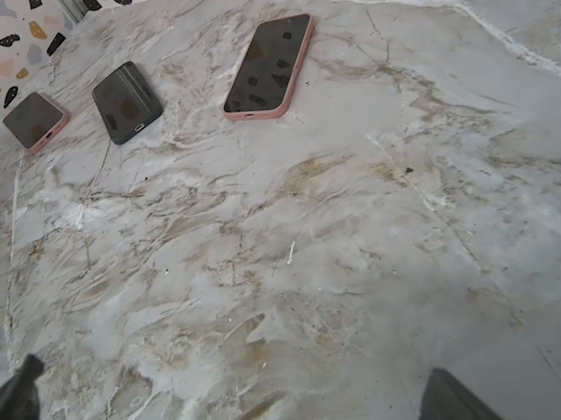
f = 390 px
If the gripper were to line up with the pink case located at (x=277, y=111), would it shift left or right?
=> For alignment with the pink case located at (x=277, y=111), the direction of travel is right.
Along the gripper's forward direction, how far do the fingertips have left to the pink case located at (x=277, y=111)?
=> The forward distance from the fingertips along the gripper's axis to the pink case located at (x=277, y=111) is 31.0 centimetres.
